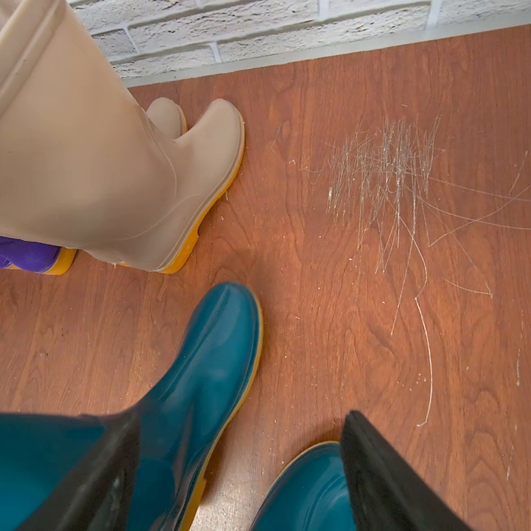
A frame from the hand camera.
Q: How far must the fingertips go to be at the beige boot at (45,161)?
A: About 8.4 inches.
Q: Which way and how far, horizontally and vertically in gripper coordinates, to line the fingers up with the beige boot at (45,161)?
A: Left: 5.5 inches and up: 2.1 inches.
